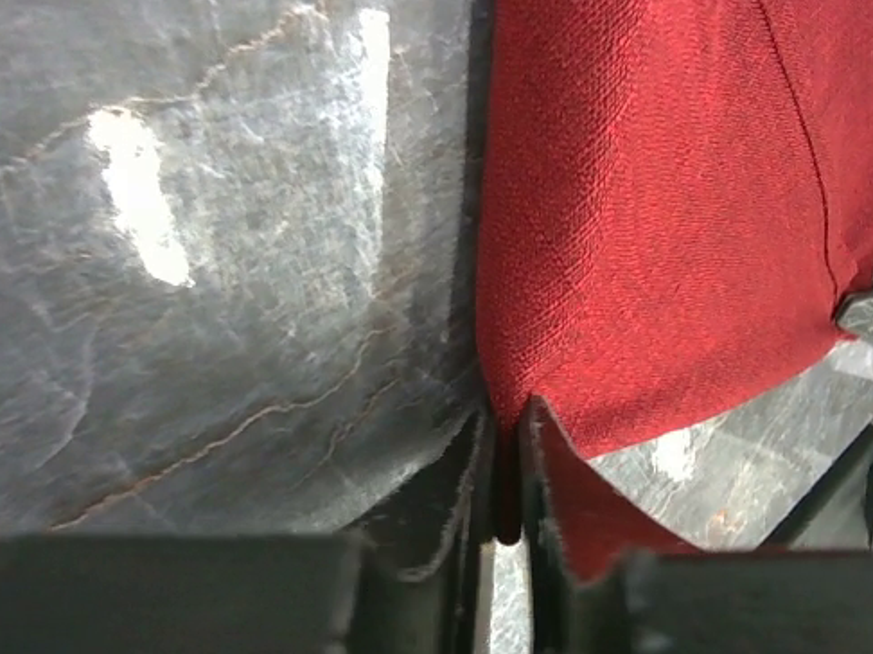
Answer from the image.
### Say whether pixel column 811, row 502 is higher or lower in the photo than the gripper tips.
Lower.

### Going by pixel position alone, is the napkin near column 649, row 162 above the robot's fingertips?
Yes.

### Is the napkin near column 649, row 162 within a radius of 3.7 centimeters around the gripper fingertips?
No.

